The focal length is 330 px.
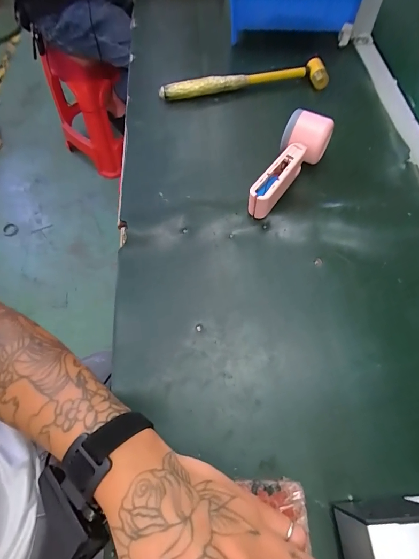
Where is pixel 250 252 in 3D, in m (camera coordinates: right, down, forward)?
(0.051, -0.033, 0.407)

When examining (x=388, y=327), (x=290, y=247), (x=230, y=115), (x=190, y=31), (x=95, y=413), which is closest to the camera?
(x=95, y=413)

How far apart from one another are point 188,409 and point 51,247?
111.7 centimetres

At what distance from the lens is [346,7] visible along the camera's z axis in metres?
0.53

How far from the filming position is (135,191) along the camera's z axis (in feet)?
1.44

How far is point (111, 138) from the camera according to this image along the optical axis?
47.32 inches

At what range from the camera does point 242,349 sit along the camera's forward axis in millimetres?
359

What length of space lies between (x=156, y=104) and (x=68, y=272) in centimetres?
85.9

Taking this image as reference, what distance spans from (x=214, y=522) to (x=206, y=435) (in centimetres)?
10.6

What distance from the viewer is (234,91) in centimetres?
52.3

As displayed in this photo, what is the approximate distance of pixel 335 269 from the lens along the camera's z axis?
39.2 cm

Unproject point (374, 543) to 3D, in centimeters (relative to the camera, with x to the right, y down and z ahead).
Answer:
(10.6, 17.0, 21.2)

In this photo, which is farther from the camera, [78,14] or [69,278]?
[69,278]

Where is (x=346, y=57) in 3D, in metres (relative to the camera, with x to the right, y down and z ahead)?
(0.246, -0.398, 0.593)

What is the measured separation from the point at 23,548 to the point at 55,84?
125.3 cm

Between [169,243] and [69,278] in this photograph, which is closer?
[169,243]

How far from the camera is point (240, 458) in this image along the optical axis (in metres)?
0.31

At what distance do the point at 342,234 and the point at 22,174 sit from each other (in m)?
1.34

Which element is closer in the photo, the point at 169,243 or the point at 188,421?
the point at 188,421

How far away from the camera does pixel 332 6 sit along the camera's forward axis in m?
0.52

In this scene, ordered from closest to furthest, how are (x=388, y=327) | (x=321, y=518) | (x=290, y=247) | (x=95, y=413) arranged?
(x=95, y=413), (x=321, y=518), (x=388, y=327), (x=290, y=247)

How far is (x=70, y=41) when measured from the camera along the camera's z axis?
0.91m

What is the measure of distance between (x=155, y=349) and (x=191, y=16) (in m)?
0.60
